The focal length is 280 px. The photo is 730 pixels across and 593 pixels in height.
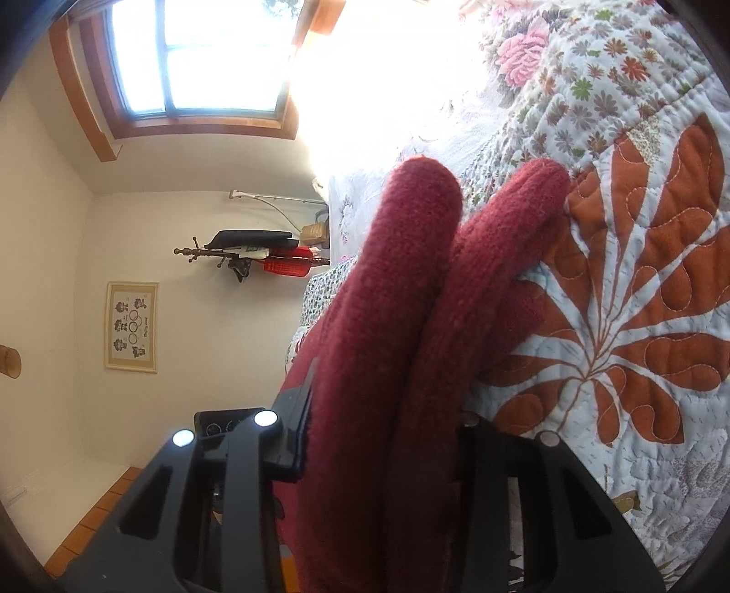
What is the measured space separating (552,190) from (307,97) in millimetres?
2047

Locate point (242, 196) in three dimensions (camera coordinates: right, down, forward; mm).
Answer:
(-1271, -1045, 2529)

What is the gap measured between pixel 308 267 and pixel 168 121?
6.379ft

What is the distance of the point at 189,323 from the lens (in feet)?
7.52

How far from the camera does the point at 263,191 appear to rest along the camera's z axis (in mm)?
2719

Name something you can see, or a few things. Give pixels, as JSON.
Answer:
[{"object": "stitched floral quilt", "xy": [639, 319]}]

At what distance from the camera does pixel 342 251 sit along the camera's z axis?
1.19m

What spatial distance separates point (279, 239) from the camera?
7.576 ft

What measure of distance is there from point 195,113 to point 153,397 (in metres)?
2.61

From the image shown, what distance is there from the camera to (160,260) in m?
2.25

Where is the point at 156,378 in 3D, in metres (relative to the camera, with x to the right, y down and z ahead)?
(-2.042, 0.770, 2.068)

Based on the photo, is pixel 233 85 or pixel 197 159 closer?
pixel 233 85

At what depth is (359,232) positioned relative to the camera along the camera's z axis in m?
1.01

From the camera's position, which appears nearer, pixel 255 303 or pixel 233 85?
pixel 233 85

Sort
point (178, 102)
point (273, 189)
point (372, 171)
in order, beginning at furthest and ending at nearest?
point (273, 189) → point (178, 102) → point (372, 171)

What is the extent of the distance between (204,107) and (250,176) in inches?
36.58

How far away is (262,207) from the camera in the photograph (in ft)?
8.93

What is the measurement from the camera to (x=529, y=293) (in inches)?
4.76
